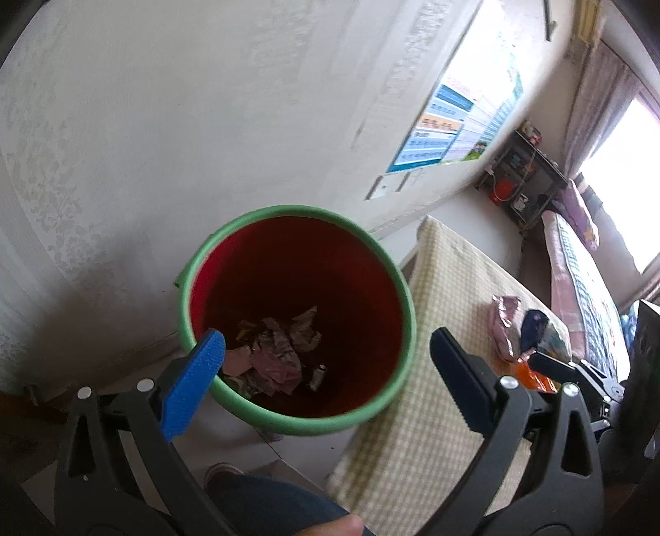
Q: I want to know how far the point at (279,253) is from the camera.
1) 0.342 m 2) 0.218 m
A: 1)
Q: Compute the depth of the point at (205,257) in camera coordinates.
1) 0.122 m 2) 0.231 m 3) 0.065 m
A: 2)
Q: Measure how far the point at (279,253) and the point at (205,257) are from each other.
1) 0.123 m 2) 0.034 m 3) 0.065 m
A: 1)
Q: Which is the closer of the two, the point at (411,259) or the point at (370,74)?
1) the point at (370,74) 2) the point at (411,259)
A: 1)
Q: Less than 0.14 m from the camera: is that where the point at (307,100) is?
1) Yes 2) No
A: 2)
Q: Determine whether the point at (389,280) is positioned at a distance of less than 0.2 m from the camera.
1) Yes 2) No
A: 2)
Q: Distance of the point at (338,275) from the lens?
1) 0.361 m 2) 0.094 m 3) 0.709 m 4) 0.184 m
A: 1)
